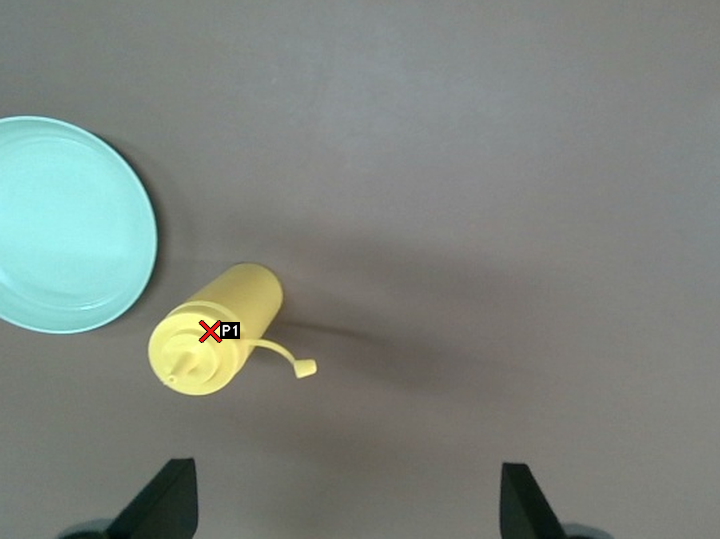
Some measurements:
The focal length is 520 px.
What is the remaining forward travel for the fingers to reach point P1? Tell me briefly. Still 18.8cm.
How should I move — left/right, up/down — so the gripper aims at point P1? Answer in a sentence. Move 10.7cm to the left and 0.7cm up.
